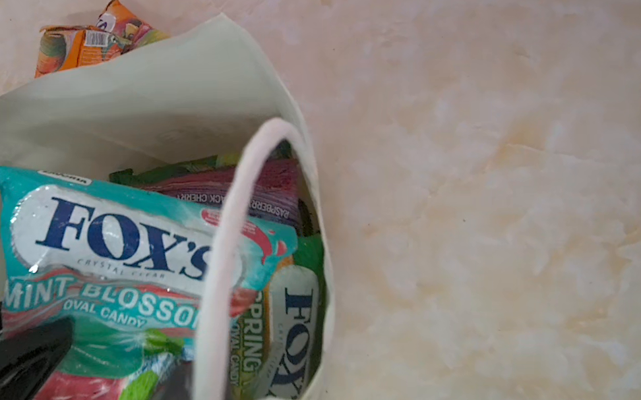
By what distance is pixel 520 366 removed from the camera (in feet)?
1.310

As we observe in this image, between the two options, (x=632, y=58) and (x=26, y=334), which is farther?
(x=632, y=58)

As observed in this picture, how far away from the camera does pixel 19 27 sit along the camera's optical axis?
0.458 m

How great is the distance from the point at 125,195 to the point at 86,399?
89mm

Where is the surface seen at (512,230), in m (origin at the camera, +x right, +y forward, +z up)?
(0.141, 0.412, -0.019)

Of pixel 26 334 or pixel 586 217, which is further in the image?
pixel 586 217

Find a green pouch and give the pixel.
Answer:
(289, 338)

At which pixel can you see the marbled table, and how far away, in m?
[489,86], 0.428 m

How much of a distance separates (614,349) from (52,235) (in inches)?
15.51

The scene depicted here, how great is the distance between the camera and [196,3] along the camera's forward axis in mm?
451

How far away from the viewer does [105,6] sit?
1.498 feet

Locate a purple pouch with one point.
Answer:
(276,185)

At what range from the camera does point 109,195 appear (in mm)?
172

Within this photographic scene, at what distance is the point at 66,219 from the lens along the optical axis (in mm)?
157

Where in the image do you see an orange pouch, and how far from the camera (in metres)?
(91, 45), 0.399 metres

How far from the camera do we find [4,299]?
15.3cm

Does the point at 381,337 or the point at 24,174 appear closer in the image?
the point at 24,174

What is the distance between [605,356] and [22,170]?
408 mm

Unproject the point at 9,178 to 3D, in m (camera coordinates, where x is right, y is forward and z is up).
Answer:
(-0.123, 0.152, 0.006)

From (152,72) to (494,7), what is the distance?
35.3 cm
